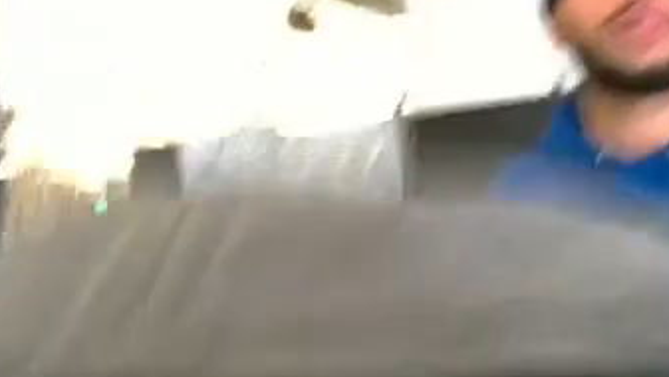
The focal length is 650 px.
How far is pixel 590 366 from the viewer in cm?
6.1

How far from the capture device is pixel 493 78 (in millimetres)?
3700

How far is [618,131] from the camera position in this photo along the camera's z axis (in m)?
0.723

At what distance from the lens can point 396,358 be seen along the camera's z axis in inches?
2.55

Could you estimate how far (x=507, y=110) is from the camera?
7.553 feet

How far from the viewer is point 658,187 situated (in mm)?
694

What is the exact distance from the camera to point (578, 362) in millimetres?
62

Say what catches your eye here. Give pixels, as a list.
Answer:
- cloth (413, 334)
